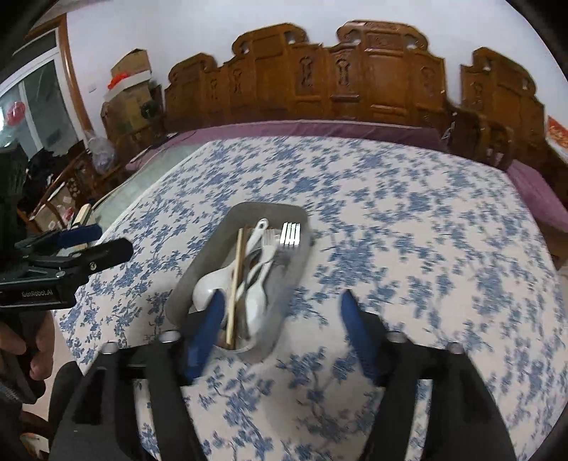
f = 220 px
The range offset of the point at (295, 127) beyond the chopstick at pixel (236, 284) is 30.6 inches.
Along the camera's viewing axis, the point at (165, 84) is 54.9 inches out.
The depth of the point at (246, 405) is 7.0 inches.
The camera sees the point at (325, 392) at a depth of 7.0 inches.
The distance from the camera to the point at (319, 189) exceeds that to the point at (119, 307) by 5.3 inches.
In this image, the depth of the point at (339, 286) is roughly 10.4 inches.
Measured in 3D, the distance from the point at (165, 84) to the chopstick at pixel (236, 284) is 82.7 inches.
